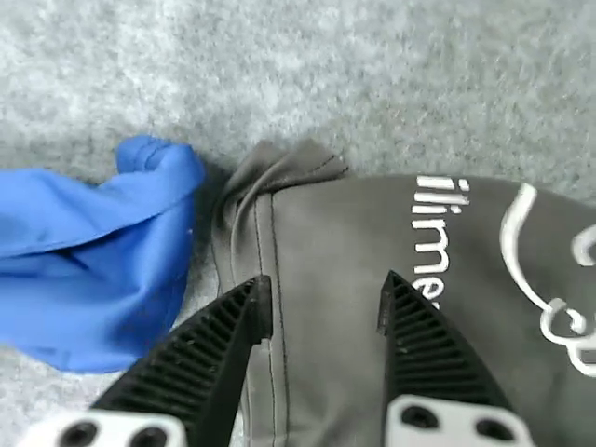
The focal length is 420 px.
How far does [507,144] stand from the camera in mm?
156

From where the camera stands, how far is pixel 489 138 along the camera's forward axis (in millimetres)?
155

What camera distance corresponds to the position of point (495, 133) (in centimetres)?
15.5

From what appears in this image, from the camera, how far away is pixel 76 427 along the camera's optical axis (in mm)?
71

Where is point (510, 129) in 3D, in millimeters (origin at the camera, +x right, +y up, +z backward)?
(81, 32, -154)

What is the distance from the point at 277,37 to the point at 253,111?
1.01 inches

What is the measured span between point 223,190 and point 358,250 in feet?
0.186

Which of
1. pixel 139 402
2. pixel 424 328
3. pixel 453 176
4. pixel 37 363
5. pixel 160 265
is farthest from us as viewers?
pixel 37 363

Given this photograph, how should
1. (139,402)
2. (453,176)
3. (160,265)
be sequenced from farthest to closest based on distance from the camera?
(453,176) > (160,265) > (139,402)

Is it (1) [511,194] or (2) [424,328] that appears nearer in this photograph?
(2) [424,328]

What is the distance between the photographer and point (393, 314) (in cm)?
10.9

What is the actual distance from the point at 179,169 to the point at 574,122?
0.460ft

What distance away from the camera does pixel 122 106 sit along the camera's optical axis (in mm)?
151

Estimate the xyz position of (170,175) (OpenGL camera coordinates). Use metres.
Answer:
(-0.035, 0.013, -0.129)

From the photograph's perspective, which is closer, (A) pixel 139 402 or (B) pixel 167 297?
(A) pixel 139 402

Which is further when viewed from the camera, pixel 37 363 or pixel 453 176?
pixel 37 363

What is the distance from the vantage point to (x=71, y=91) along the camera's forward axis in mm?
150

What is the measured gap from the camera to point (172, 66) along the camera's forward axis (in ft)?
0.480

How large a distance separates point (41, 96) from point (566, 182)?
0.195 meters

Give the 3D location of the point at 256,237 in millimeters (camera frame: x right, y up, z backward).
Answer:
(-11, -8, -163)

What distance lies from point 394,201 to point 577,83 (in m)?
0.075

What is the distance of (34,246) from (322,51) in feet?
0.374

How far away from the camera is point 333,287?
16.7cm
